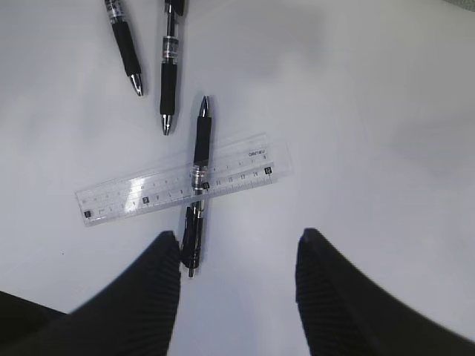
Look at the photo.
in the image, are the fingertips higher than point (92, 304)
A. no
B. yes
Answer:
B
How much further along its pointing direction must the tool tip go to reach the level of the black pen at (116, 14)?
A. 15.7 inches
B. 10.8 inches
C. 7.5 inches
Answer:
C
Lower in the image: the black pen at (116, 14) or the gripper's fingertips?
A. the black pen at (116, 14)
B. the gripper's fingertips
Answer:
B
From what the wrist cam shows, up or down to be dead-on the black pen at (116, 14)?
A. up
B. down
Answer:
A
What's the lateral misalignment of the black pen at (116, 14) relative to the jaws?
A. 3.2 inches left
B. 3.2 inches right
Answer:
A
